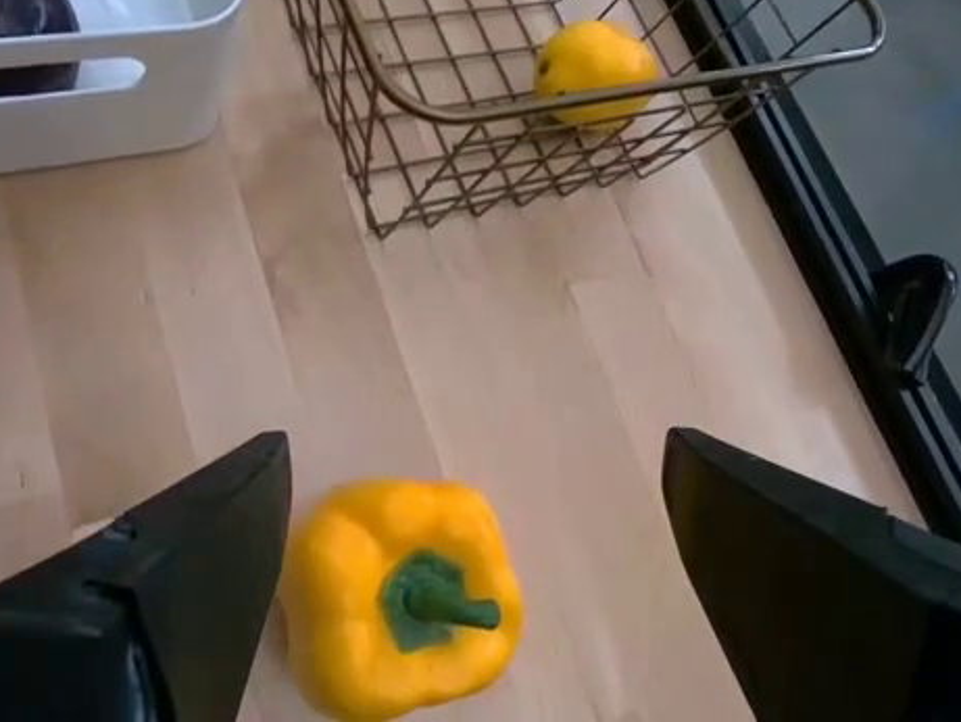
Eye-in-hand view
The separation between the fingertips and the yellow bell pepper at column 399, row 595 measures 10 centimetres.
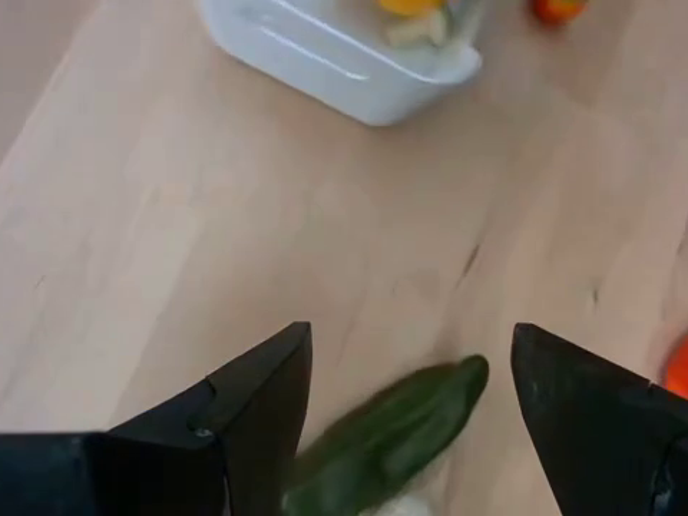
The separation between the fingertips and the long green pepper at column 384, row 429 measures 15 centimetres.
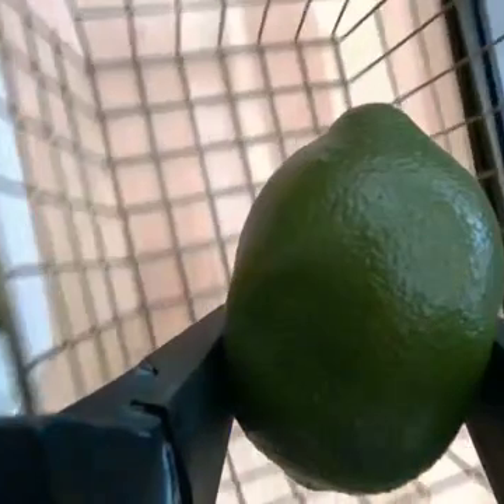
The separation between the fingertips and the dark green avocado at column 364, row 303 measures 4 centimetres.
